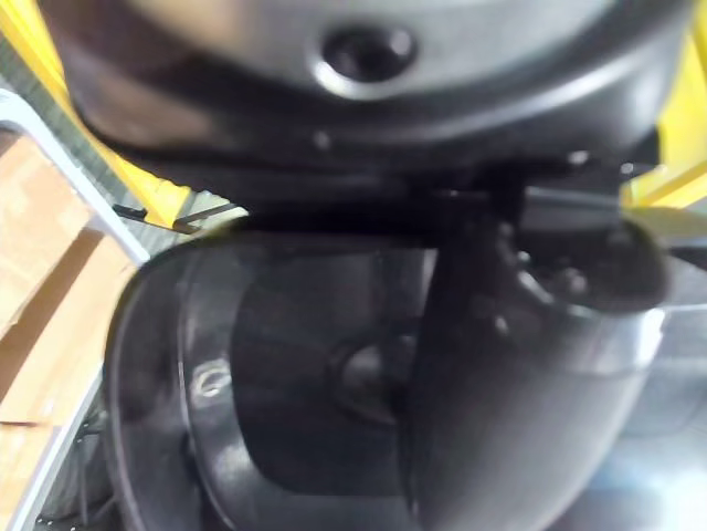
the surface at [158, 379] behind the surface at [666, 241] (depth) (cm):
2.0
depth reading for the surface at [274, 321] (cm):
9.1
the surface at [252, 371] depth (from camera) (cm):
9.8
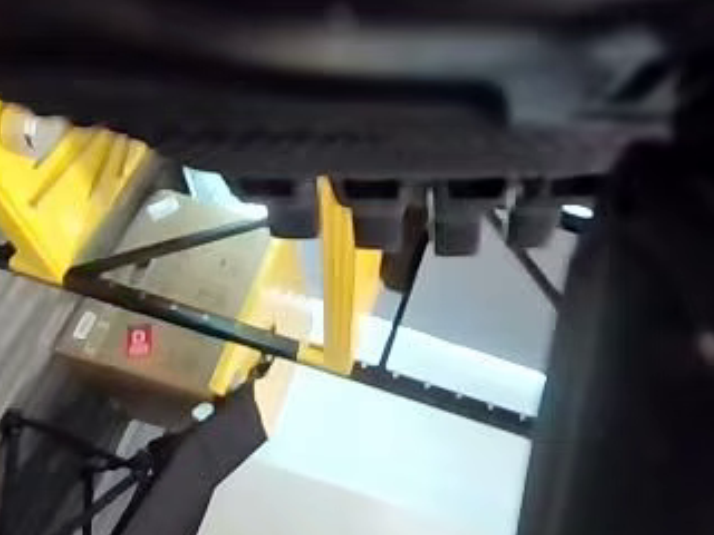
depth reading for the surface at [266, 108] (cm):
5.9
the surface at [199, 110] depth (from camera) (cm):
6.1
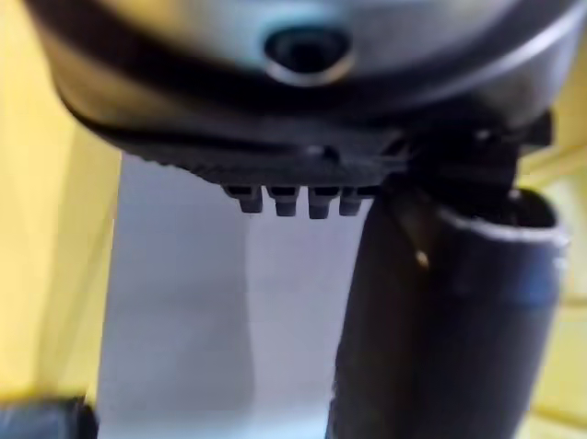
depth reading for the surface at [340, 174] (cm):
7.6
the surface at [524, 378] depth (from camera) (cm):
4.1
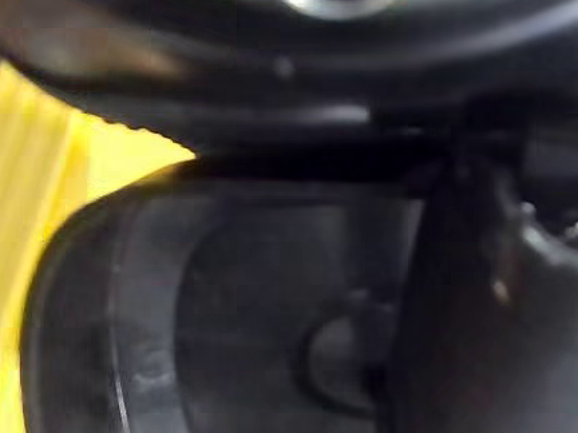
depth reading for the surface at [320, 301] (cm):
9.3
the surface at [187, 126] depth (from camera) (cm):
6.4
